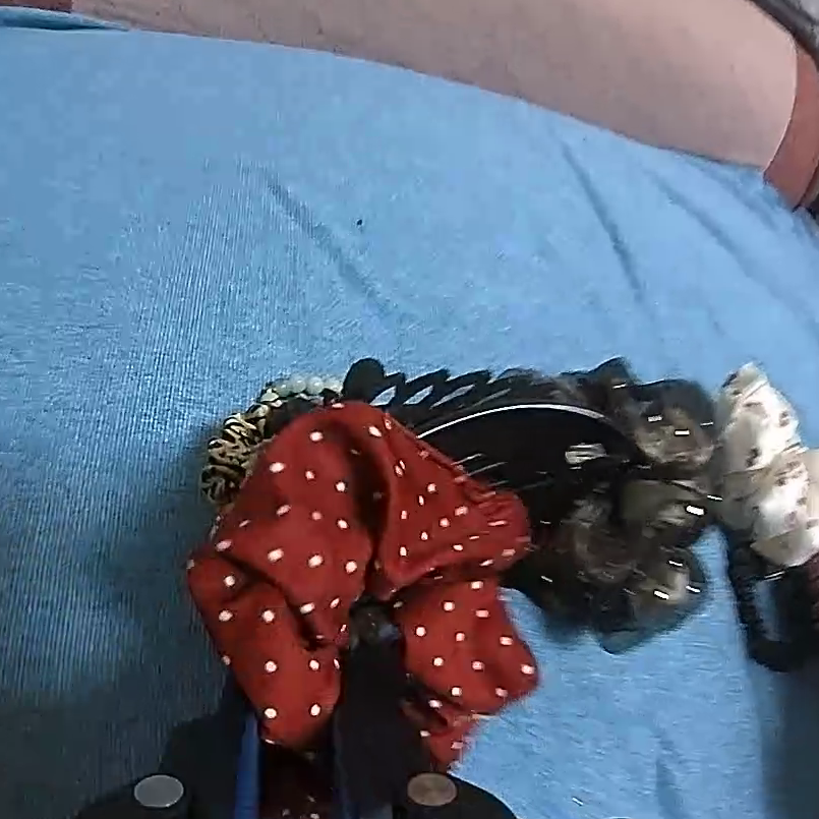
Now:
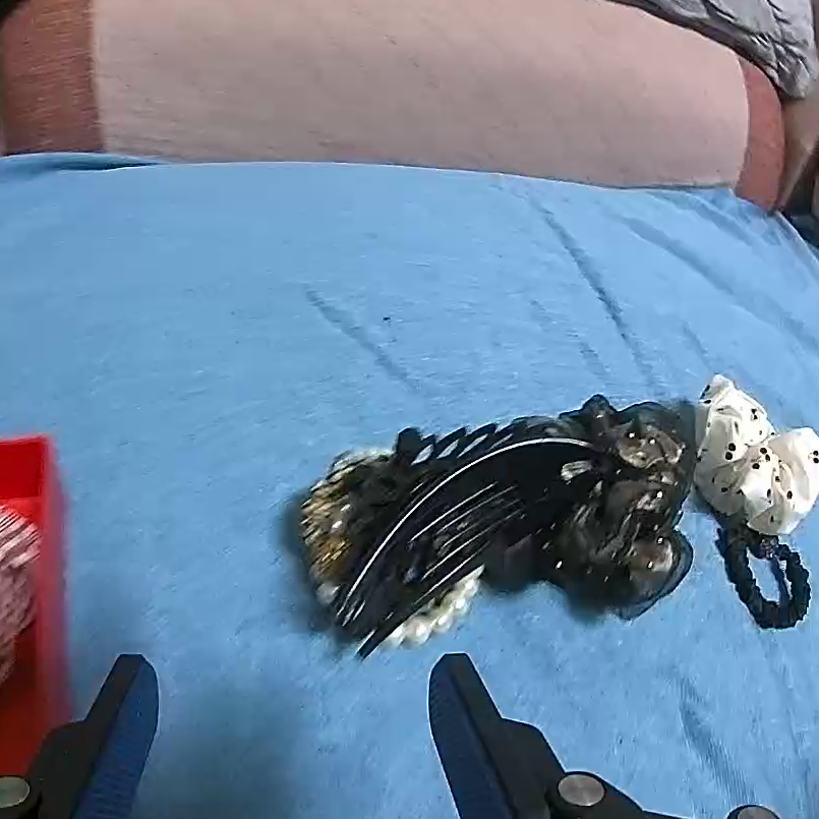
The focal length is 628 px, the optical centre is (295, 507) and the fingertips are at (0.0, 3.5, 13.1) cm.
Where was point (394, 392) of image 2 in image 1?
[355, 311]
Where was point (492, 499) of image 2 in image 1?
[474, 474]
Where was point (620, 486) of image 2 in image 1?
[640, 487]
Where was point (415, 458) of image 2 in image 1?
[372, 399]
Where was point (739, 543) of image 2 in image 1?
[740, 567]
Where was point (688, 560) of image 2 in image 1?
[702, 591]
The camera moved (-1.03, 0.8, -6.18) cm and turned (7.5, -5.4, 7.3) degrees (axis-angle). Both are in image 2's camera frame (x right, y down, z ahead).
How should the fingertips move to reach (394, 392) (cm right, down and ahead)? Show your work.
In image 1: (355, 311)
Lens distortion: small
With the camera's turn undone = (355, 311) rotated by (-7.5, 5.4, -7.3) degrees = (393, 387)
Shift in y = 387 - 392 = -5 px, too small to triangulate
Depth ≈ 28.6 cm
Right of the camera ≈ 4.6 cm
Down from the camera ≈ -5.4 cm
From the fingertips = (right, down, depth) - fingertips = (4.6, -5.4, 28.6) - (0.0, 3.5, 13.1) = (4.6, -8.9, 15.5) cm
Between the fingers? no
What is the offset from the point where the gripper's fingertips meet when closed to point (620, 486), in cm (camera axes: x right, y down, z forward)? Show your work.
In image 1: (640, 487)
Lens distortion: large, but it has little effect on this depth
With the camera's turn undone = (640, 487) rotated by (-7.5, 5.4, -7.3) degrees = (721, 520)
Shift in x = 721 - 620 = 101 px
Pixels from centre = 721 - 295 = 426 px
Depth = (focal length * move right - pixels from centre * move ahead) / shift = (628 * (-1.03) - 426 * (-6.18)) / 101 = (-646.84 - (-2632.68)) / 101 = 1985.84 / 101 = 19.7 cm
Right of the camera ≈ 11.3 cm
Down from the camera ≈ -0.7 cm
From the fingertips = (right, down, depth) - fingertips = (11.3, -0.7, 19.7) - (0.0, 3.5, 13.1) = (11.3, -4.2, 6.6) cm
Between the fingers? no
